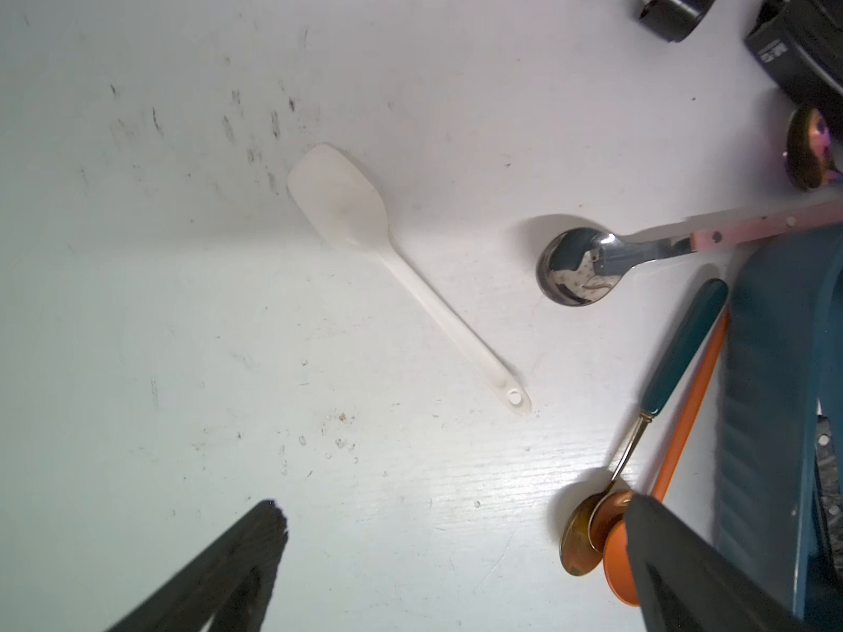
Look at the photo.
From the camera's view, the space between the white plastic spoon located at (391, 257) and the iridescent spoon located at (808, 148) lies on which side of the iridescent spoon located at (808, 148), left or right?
left
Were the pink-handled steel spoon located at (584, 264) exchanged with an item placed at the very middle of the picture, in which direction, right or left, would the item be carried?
right
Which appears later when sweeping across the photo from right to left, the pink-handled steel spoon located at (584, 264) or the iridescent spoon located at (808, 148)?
the pink-handled steel spoon
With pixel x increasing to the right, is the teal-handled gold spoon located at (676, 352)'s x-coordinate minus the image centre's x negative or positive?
positive
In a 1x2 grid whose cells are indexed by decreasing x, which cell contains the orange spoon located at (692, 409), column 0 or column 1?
column 0
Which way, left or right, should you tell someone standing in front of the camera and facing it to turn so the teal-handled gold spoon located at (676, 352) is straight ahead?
left
